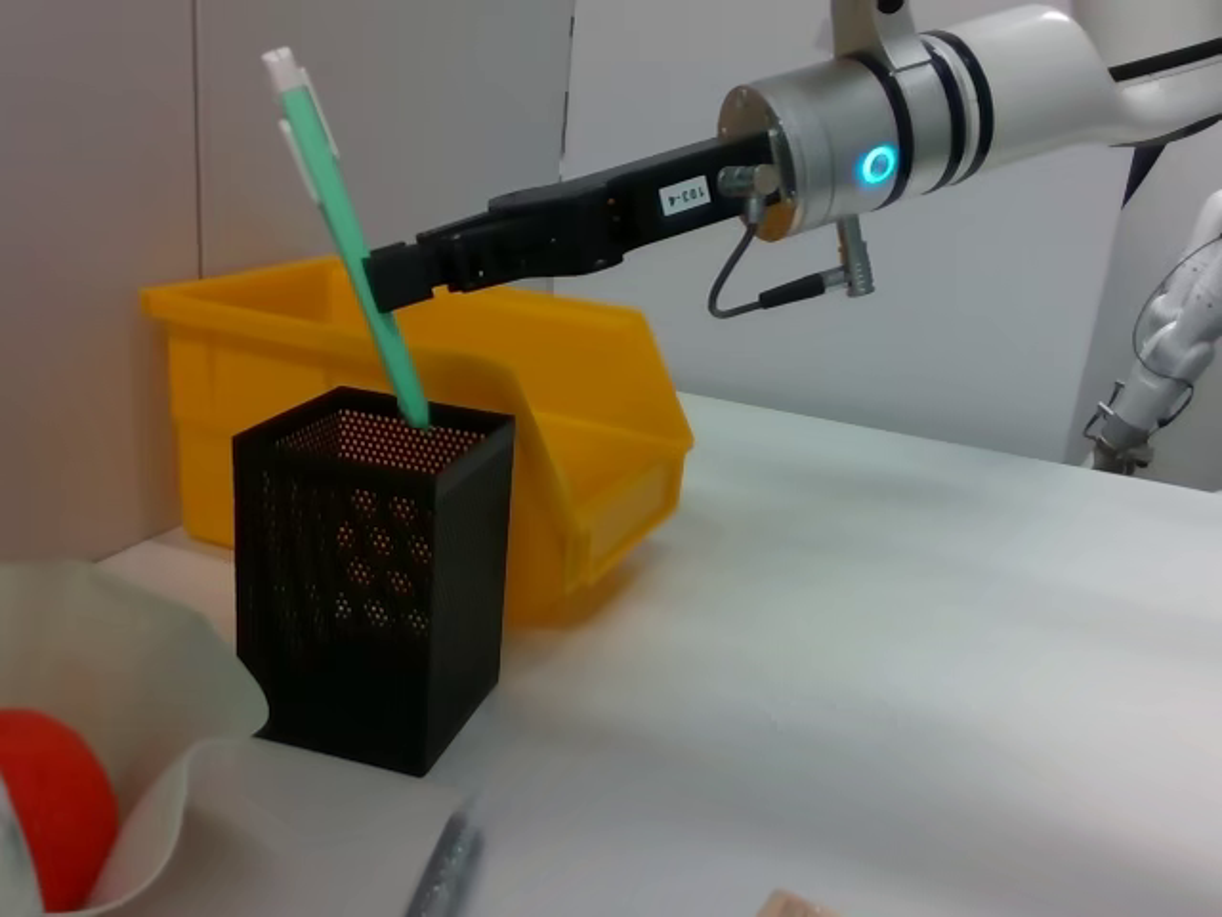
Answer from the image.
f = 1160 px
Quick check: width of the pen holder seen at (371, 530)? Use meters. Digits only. 0.10
